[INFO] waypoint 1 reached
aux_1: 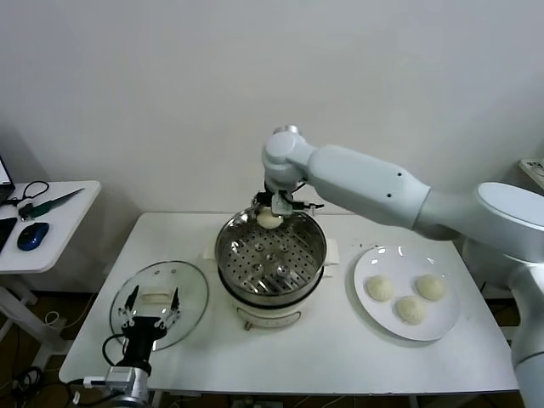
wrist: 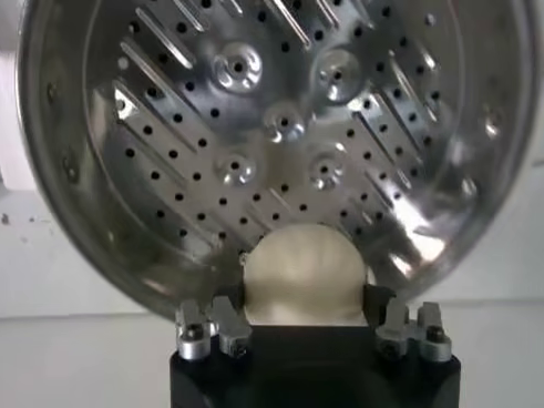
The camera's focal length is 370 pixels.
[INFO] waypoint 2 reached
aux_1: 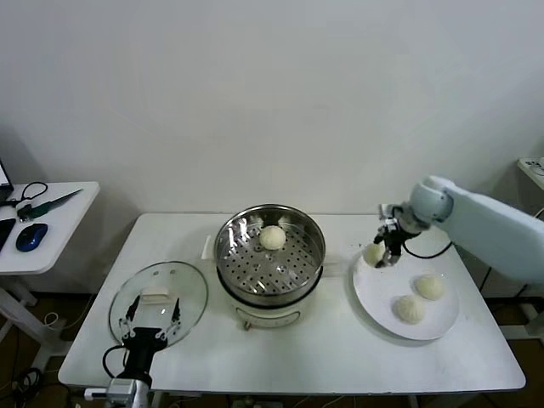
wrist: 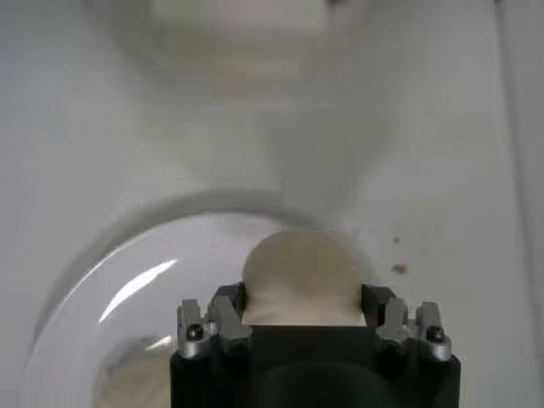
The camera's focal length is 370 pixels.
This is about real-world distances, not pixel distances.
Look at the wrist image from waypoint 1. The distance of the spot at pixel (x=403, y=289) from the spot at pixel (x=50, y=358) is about 17.0 inches.
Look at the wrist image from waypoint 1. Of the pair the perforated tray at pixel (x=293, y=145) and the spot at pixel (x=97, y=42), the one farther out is the perforated tray at pixel (x=293, y=145).
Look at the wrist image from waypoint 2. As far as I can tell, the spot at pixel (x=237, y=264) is 13.0 inches from the camera.
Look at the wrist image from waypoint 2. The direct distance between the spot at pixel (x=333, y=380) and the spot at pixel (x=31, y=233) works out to 12.0 inches.
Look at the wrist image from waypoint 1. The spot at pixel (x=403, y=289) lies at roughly 10.9 inches from the camera.
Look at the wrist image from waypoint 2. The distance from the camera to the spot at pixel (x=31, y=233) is 12.7 inches.
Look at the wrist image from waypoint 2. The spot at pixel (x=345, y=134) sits 14.6 inches from the camera.
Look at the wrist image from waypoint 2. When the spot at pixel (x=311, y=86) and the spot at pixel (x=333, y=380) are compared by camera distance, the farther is the spot at pixel (x=311, y=86).
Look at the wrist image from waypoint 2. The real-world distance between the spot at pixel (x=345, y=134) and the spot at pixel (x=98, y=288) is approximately 10.5 inches.
